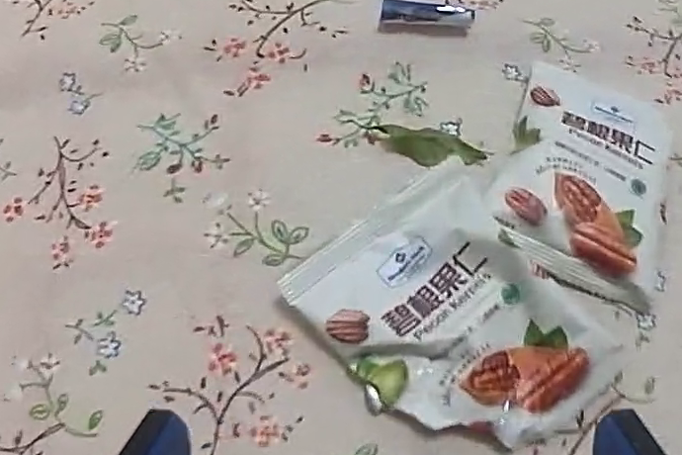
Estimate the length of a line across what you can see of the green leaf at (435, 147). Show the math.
True size: about 4.6 cm
Edges: (370, 141), (486, 153)
Apparent size = sqrt((486 - 370)^2 + (153 - 141)^2) = 117 px
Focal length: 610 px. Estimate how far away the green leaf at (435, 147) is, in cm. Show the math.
Distance = focal length * true size / apparent size = 610 * 4.6 / 117 = 24.0 cm
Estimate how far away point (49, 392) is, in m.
0.187
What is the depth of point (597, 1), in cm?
28.7
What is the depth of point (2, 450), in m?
0.177
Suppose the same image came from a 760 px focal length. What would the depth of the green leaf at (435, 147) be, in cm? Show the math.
Distance = focal length * true size / apparent size = 760 * 4.6 / 117 = 29.9 cm
